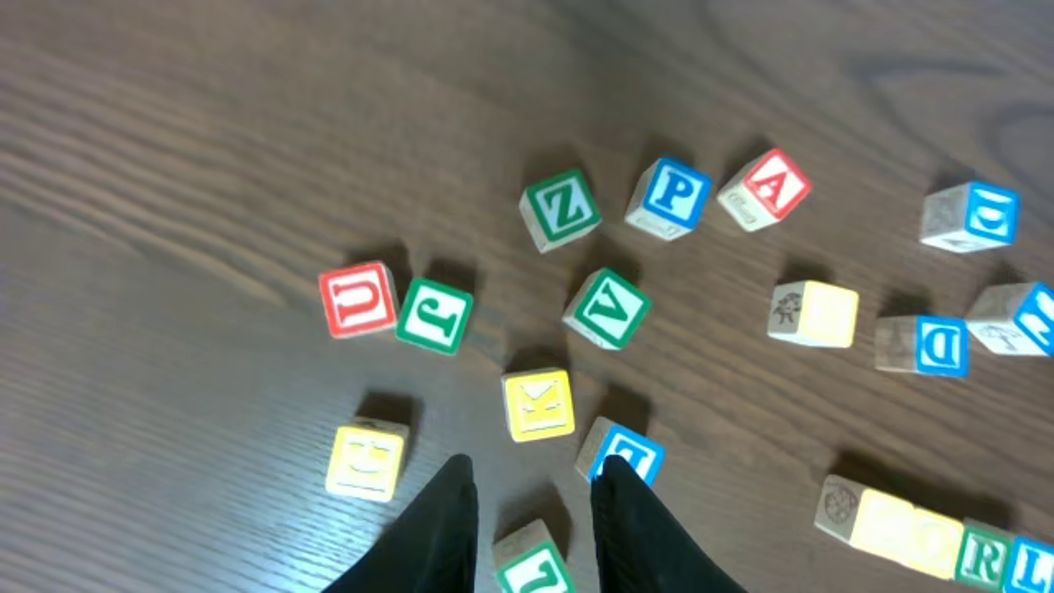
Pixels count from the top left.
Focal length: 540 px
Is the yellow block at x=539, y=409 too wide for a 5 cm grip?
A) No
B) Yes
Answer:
A)
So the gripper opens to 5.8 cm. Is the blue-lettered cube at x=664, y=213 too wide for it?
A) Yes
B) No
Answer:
B)
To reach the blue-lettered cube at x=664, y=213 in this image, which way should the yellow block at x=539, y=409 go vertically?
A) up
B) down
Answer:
A)
